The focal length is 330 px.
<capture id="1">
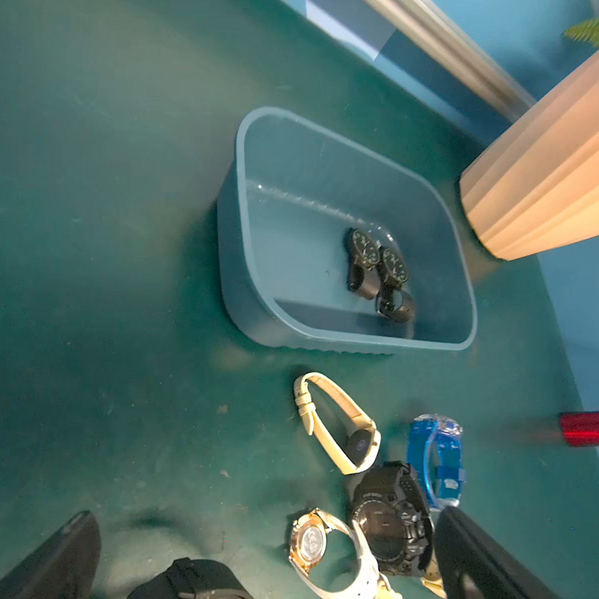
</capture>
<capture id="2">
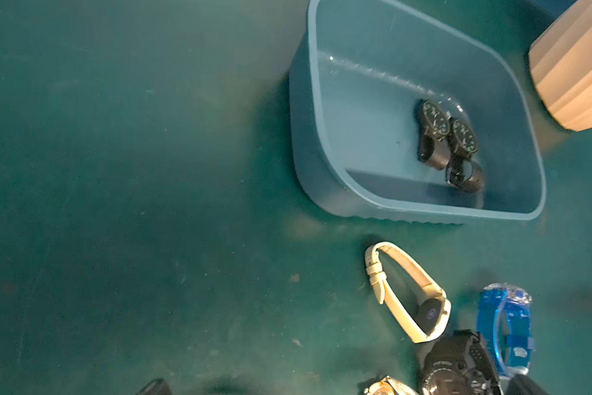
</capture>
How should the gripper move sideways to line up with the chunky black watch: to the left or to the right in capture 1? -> Right.
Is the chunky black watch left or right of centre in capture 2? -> Right.
